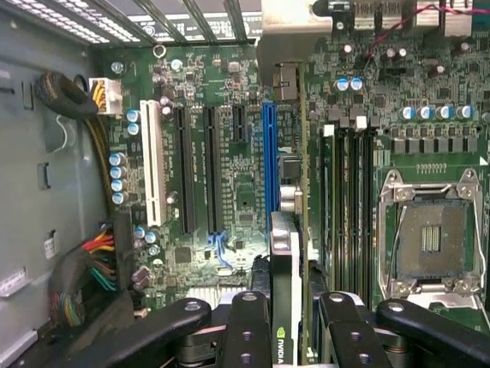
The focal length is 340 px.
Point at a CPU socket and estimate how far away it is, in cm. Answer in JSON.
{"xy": [428, 222], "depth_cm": 24.4}
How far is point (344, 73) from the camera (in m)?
0.235
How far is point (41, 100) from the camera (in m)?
0.175
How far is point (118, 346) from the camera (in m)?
0.079
